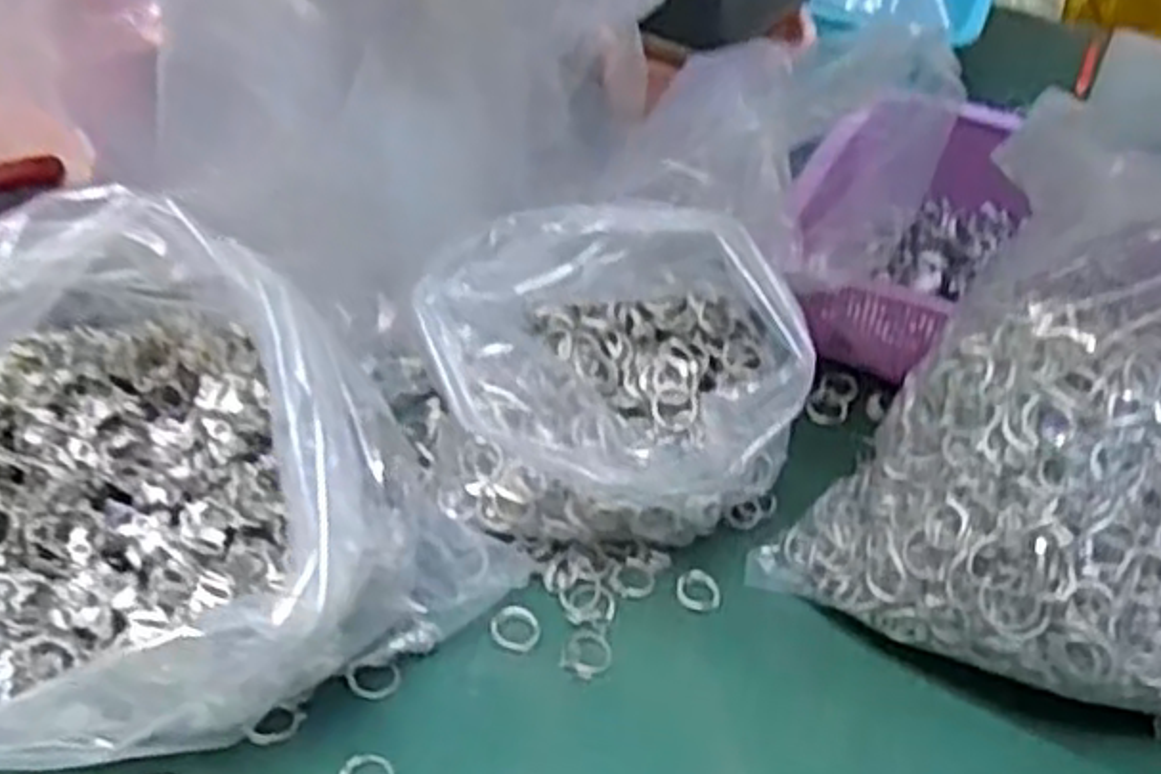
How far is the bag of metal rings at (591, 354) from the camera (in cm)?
54.0
